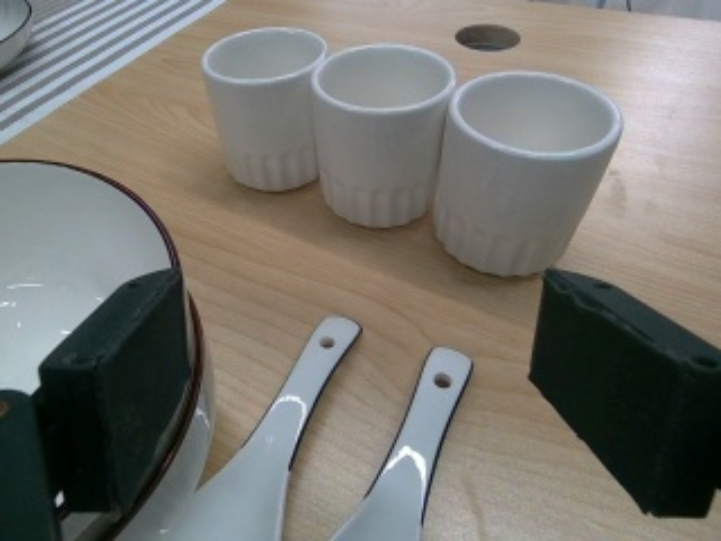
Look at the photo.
Which way does the small white cup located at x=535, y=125 need to move, left or right, to be horizontally centred in the photo? left
From this view, does the small white cup appear narrower than 8 cm? (Y/N) Y
